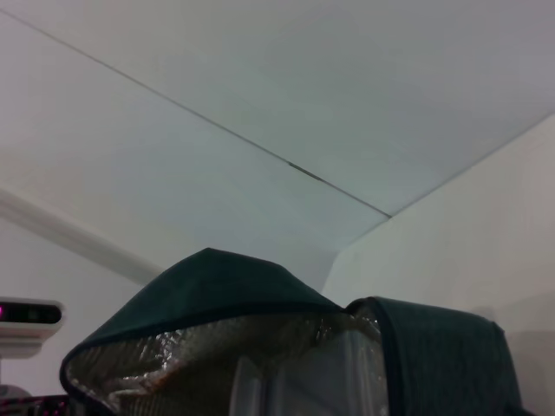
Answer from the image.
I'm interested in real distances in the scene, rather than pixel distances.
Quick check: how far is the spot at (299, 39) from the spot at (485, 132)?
~0.171 meters
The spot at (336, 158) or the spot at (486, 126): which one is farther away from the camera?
the spot at (336, 158)
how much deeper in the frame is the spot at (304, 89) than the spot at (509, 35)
~0.118 meters
